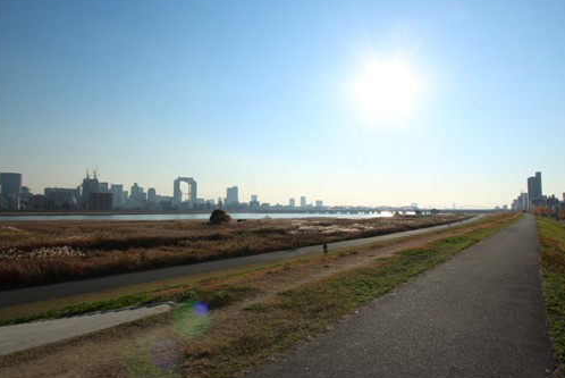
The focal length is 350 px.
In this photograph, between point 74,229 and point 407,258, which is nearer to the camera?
point 407,258

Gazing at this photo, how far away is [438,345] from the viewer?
7.50 meters

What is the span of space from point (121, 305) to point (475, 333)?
499 inches

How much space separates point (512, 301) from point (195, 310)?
10.3 metres

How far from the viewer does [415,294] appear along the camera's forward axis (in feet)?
40.0

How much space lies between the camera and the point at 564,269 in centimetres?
1603

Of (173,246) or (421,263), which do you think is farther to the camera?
(173,246)

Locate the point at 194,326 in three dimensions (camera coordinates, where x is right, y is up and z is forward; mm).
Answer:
(-2383, -3781, 9692)

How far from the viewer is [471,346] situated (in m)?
7.35

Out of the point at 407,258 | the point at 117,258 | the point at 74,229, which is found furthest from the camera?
the point at 74,229

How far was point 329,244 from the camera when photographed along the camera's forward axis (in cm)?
4307

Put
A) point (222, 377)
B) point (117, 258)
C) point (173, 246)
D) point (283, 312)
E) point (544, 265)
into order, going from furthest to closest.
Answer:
point (173, 246), point (117, 258), point (544, 265), point (283, 312), point (222, 377)

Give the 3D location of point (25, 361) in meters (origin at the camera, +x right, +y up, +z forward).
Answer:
(-5.67, -3.84, 8.05)

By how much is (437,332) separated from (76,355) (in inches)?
331

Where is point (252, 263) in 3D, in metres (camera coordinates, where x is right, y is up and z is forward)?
(-2.34, -6.06, 28.14)

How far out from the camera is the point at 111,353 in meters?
7.95

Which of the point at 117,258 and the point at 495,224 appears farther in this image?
the point at 495,224

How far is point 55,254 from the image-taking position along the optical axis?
29.3m

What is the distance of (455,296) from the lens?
1170 centimetres

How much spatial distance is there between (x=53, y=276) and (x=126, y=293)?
30.6 feet

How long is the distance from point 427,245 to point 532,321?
19.8m

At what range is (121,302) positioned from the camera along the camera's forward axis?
14866 millimetres

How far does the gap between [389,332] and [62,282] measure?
78.0 feet
